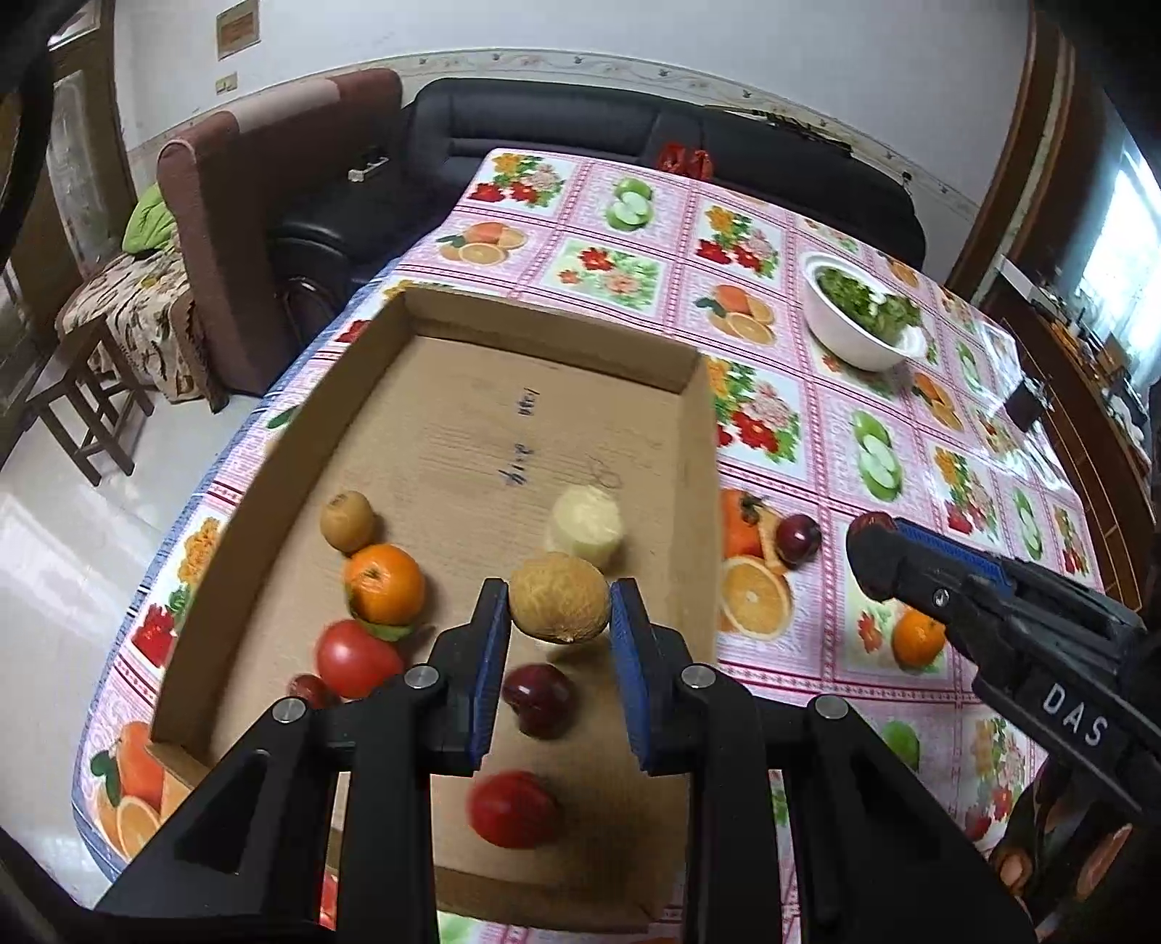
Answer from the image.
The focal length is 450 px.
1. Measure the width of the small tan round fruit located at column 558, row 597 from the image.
1.0 in
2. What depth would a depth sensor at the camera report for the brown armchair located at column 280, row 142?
30.9 in
